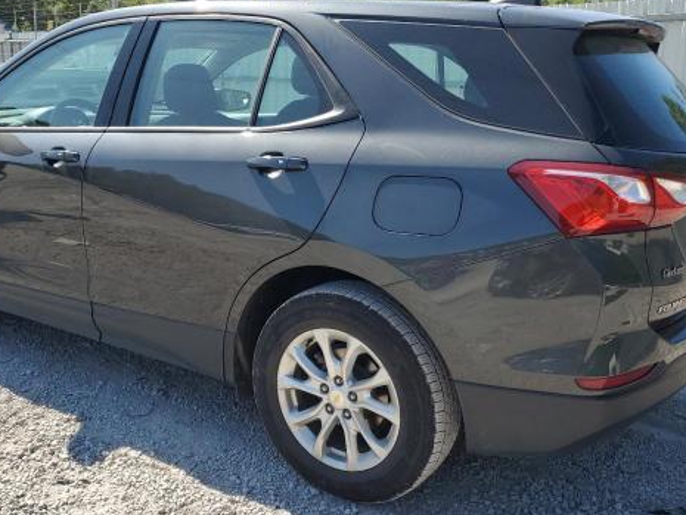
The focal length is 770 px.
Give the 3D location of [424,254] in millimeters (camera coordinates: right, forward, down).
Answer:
(258, 2456, -10)

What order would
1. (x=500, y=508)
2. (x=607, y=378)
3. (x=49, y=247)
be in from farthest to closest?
(x=49, y=247)
(x=500, y=508)
(x=607, y=378)

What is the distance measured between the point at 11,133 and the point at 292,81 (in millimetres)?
1641

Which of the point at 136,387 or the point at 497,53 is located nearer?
the point at 497,53

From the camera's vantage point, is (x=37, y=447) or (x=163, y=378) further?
(x=163, y=378)

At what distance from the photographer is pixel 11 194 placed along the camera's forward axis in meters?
3.62

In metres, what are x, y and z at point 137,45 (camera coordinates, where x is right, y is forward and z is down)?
(-0.91, 3.35, -0.94)

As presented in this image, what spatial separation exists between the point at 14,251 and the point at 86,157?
73 centimetres

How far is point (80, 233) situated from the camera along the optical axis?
3356mm

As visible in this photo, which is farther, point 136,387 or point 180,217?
point 136,387

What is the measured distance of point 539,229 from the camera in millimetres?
2326

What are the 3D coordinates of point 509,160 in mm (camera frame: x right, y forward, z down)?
(515, 2395, -302)

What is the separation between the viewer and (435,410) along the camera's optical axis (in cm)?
254

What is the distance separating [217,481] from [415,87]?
5.46 feet

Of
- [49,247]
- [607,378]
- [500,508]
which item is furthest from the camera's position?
[49,247]

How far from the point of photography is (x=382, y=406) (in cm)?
265

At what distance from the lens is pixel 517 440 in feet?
8.28

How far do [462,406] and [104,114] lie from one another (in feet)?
6.64

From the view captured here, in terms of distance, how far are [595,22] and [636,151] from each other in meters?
0.53

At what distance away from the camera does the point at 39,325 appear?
15.0 feet

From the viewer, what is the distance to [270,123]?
2.88 meters

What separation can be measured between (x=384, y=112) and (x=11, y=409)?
7.33 ft

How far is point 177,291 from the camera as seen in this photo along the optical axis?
3105 mm
